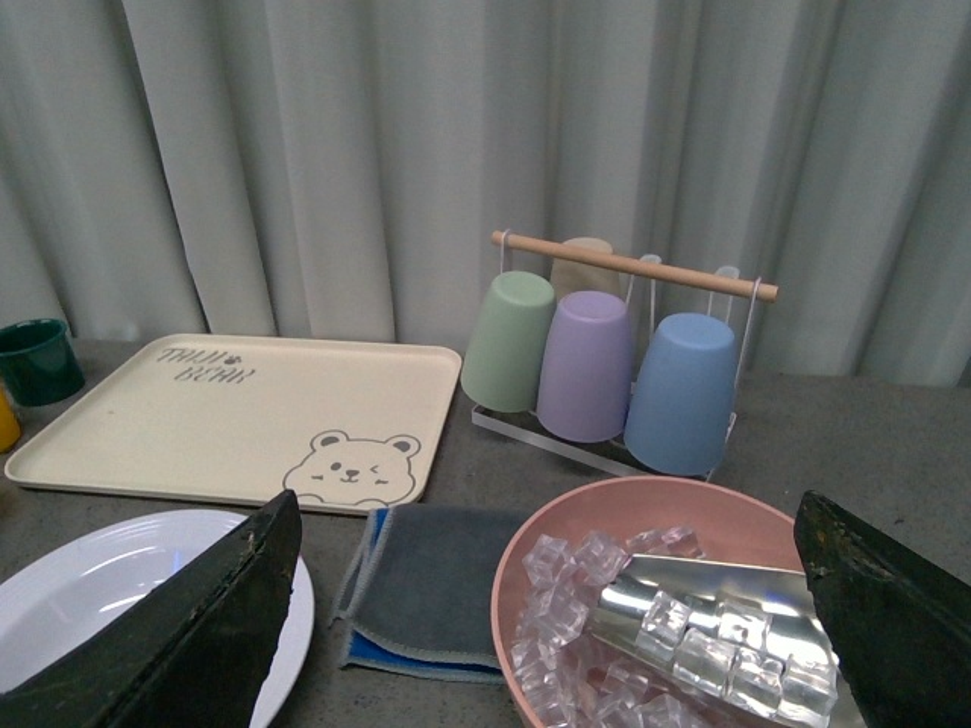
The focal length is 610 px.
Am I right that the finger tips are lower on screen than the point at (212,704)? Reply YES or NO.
NO.
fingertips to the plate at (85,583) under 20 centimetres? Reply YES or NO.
NO
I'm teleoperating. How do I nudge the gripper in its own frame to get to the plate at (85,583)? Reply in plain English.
In the end effector's frame, the offset from the fingertips to the plate at (85,583) is 28.4 centimetres left, 26.2 centimetres down and 20.6 centimetres forward.
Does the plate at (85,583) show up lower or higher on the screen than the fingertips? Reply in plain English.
The plate at (85,583) is lower in the picture.
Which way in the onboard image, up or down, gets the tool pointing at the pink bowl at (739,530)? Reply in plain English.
For pointing at the pink bowl at (739,530), the required shift in the wrist image is down.
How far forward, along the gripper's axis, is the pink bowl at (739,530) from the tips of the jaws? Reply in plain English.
Only counting the approach direction, the pink bowl at (739,530) is forward of the fingertip plane by 19.8 centimetres.
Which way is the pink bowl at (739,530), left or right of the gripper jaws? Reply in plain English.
The pink bowl at (739,530) lies to the gripper's right.
